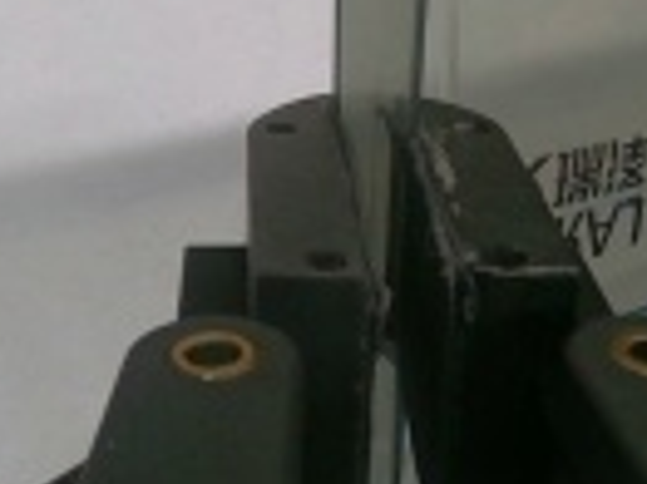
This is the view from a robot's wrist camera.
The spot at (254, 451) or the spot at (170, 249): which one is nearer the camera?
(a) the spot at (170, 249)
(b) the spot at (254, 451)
b
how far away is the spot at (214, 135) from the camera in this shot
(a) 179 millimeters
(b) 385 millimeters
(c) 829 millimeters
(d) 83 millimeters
a
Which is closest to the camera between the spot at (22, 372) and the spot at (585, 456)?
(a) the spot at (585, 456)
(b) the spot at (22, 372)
a
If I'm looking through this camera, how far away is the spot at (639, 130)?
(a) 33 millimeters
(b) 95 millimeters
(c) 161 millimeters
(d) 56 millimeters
c
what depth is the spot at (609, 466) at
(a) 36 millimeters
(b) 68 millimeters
b
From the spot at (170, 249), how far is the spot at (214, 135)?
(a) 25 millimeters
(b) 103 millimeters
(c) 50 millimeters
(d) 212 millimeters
a
